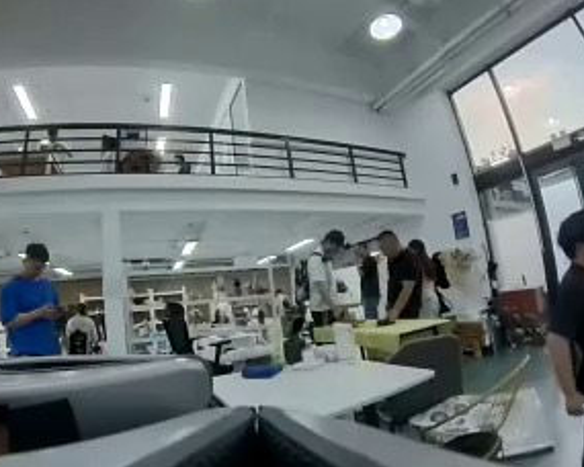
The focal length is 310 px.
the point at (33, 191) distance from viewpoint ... 298 cm.
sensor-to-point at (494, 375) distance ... 277 cm.
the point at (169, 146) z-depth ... 441 cm.
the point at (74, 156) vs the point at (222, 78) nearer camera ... The point at (74, 156).
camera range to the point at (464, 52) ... 458 cm.
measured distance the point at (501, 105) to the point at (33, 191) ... 692 cm.
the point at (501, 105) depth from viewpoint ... 455 cm.
